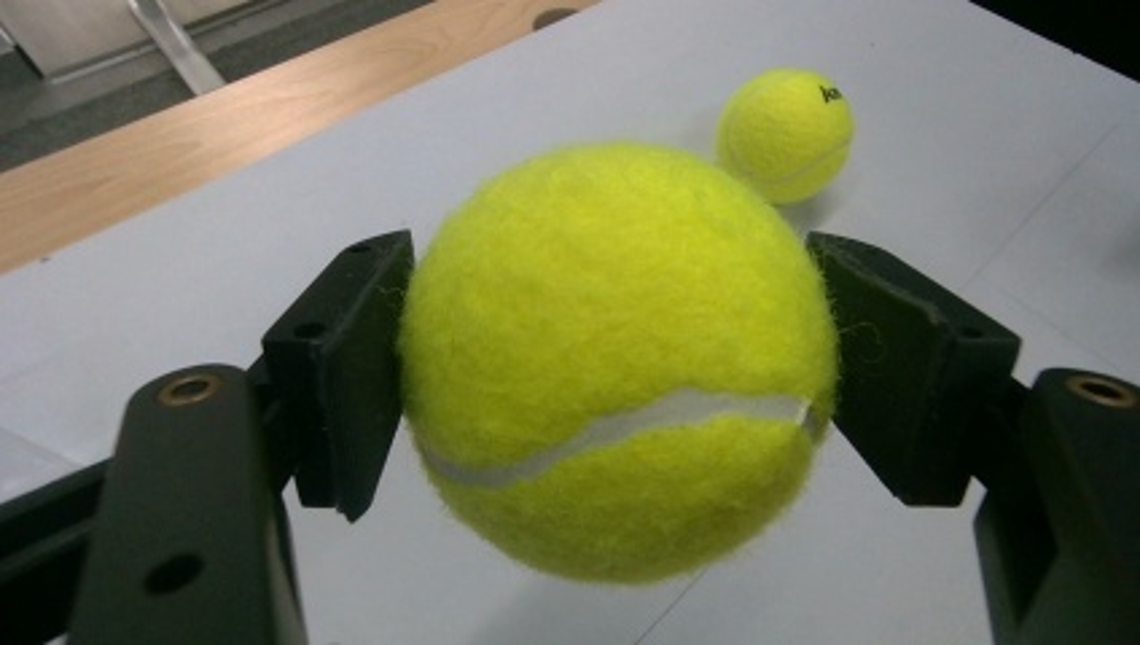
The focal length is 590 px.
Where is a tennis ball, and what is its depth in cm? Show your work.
Location: (786, 127)
Endpoints: (734, 92), (840, 170)
Span in the image = √((840 - 734)² + (170 - 92)²) = 132 px
Actual span ≈ 6.5 cm
Depth = focal length · actual span / span in the image = 590 · 6.5 / 132 = 29.1 cm
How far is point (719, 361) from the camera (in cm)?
7.6
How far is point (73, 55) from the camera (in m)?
1.393
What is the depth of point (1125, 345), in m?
0.285
